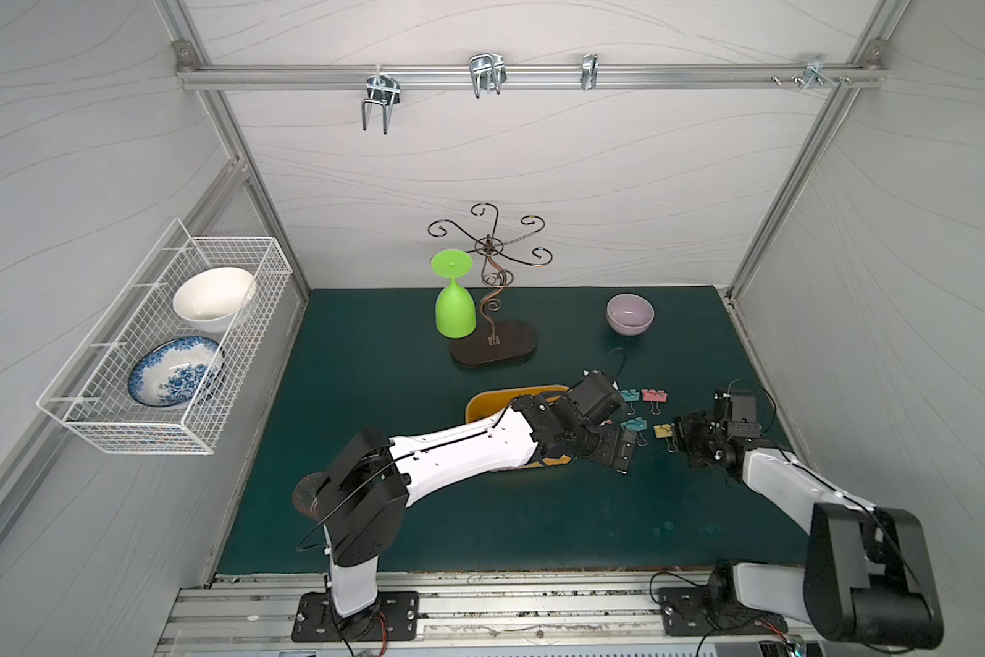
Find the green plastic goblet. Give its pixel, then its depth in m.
(456, 314), 0.885 m
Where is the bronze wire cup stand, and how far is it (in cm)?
(494, 340), 110.9 cm
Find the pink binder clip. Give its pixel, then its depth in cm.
(654, 397), 100.7 cm
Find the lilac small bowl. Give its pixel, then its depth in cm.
(628, 314), 116.6 cm
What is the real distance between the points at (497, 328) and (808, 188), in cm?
75.8
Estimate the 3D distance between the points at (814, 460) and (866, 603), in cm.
65.6
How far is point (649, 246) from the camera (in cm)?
119.7
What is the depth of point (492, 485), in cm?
90.6
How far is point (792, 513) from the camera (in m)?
0.547
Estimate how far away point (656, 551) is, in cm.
82.3
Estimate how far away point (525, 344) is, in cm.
111.3
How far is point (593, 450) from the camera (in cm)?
70.6
